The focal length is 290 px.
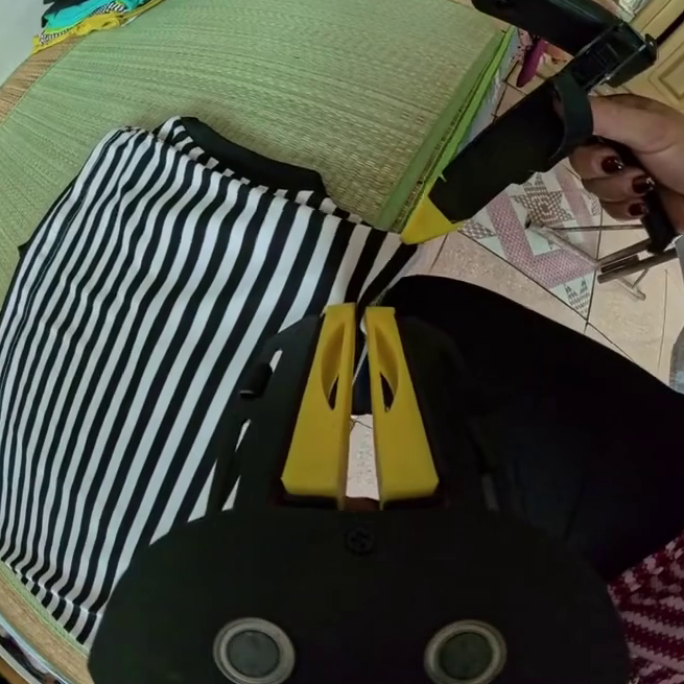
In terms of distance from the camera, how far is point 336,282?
0.170 m

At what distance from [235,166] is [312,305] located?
120mm

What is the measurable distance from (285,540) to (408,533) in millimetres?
24

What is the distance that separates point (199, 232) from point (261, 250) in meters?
0.047

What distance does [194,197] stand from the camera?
0.176 meters

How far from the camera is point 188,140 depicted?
18.2 cm

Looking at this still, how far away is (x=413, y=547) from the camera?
0.048m

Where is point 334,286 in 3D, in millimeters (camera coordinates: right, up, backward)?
(-4, 32, -170)

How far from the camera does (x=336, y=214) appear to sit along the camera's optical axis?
17.4 cm

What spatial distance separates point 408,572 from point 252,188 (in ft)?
0.670

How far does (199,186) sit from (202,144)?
0.141 feet

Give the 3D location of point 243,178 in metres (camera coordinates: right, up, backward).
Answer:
(-0.071, 0.113, -0.180)

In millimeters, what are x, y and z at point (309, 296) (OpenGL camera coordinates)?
(-19, 27, -171)

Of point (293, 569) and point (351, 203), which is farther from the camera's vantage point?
point (351, 203)

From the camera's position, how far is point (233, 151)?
18.0 cm

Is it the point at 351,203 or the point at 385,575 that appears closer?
the point at 385,575

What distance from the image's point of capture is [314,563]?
47mm

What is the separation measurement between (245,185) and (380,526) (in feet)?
0.649

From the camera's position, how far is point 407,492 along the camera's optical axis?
0.210ft

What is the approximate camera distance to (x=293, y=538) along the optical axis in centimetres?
5.1
